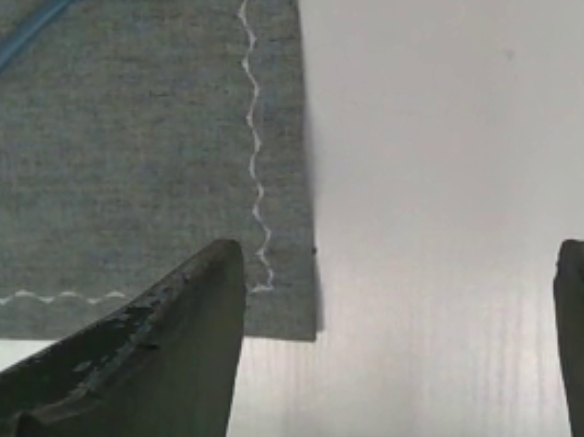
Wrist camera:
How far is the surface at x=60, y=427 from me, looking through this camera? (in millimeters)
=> 77 mm
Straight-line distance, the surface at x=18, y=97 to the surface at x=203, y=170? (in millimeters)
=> 90 mm
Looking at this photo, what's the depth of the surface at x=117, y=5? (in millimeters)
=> 369 mm
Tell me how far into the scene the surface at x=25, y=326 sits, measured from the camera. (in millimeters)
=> 421 mm
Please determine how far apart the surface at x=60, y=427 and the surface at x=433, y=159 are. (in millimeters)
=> 285 mm
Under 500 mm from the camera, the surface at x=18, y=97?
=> yes
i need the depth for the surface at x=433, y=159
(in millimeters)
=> 348 mm
